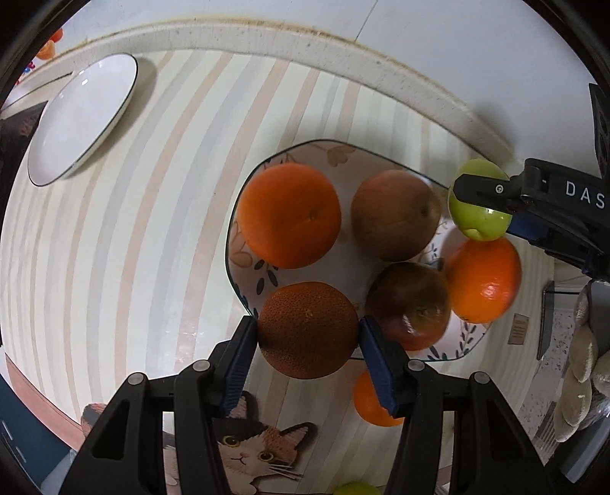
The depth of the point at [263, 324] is 0.104m.
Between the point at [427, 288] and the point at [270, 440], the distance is 0.190m.
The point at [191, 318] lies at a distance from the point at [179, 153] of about 0.138m.
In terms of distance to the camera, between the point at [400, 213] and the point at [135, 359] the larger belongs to the point at [135, 359].
